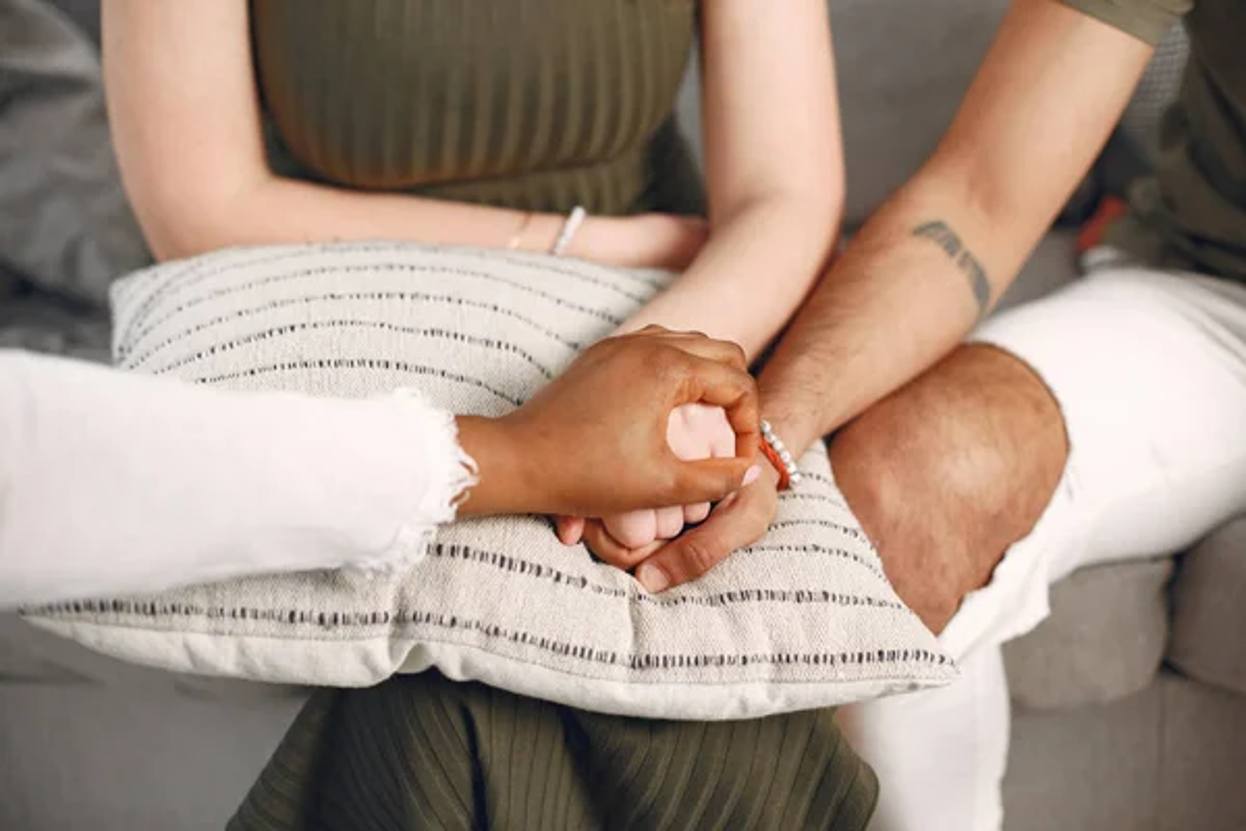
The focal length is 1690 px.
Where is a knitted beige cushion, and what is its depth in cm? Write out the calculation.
Location: (486, 568)
Edges: (119, 350), (947, 680)
Size in the image = sqrt((947 - 119)**2 + (680 - 350)**2) = 891 px
True size ~ 46.0 cm
Depth = focal length * true size / size in the image = 1690 * 46.0 / 891 = 87.3 cm
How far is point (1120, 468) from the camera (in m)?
1.089
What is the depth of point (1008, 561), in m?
1.040
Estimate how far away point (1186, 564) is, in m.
1.145
